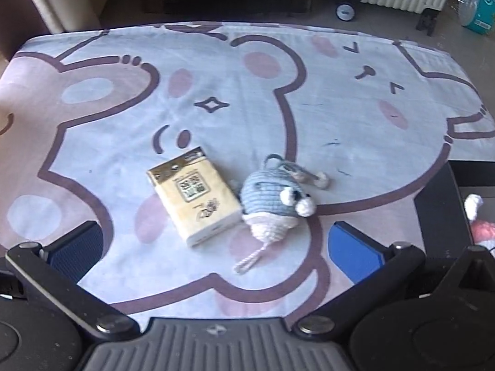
Q1. To crop away whatever lies beyond the grey crocheted mouse, on the side opposite the yellow tissue pack, which edge of the image would you trim, left or right?
A1. right

Q2. Placing a thin print of this photo face up on a lightbox and looking down, which side would the cartoon-print table cover at pixel (125, 104) appear on: left or right?
A2. left

Q3. To push the cartoon-print table cover at pixel (125, 104) aside, should the gripper travel along the right or left part of the frame?
A3. left

Q4. Starting at the yellow tissue pack in the picture, which direction, right or left, leads horizontally to the grey crocheted mouse?
A4. right

